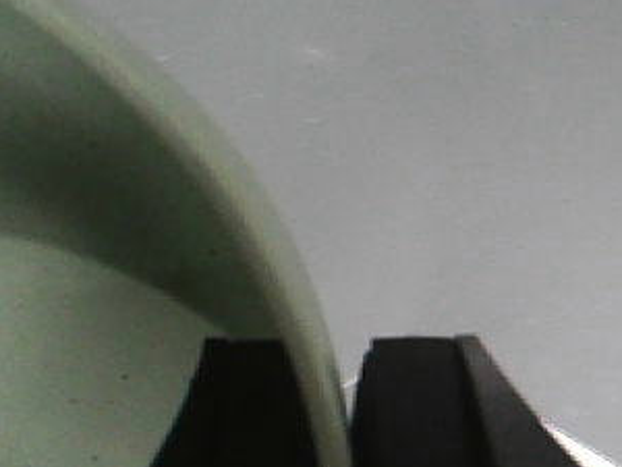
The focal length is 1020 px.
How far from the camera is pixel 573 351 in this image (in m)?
0.234

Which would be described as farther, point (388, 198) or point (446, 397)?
point (388, 198)

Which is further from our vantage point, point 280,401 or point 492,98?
point 492,98

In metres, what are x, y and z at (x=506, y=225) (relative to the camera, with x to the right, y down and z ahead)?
(0.045, -0.002, 0.232)

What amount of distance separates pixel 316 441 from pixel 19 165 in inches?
3.28

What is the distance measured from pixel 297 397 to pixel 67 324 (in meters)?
0.073

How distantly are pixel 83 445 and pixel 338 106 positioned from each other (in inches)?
4.02

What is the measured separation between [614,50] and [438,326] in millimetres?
74

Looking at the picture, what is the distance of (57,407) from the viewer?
0.542 ft

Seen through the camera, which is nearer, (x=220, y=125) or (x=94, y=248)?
(x=94, y=248)

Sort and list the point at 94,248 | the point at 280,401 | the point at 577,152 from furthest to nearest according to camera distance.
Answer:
the point at 577,152 > the point at 94,248 > the point at 280,401

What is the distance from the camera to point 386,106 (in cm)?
23.3

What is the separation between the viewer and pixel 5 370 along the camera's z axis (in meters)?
0.165

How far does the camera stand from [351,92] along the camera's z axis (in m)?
0.233

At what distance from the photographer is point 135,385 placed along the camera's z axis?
16.5cm

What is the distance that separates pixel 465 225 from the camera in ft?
0.767

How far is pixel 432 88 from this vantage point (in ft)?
0.757

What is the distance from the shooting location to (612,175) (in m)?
0.228

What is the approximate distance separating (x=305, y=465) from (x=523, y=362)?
15.3 centimetres

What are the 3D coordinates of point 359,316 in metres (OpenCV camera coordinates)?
(0.011, 0.019, 0.240)

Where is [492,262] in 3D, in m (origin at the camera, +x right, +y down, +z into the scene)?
(0.041, 0.007, 0.234)

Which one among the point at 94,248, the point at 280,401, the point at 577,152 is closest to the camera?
the point at 280,401

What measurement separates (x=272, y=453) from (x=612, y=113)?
0.516ft
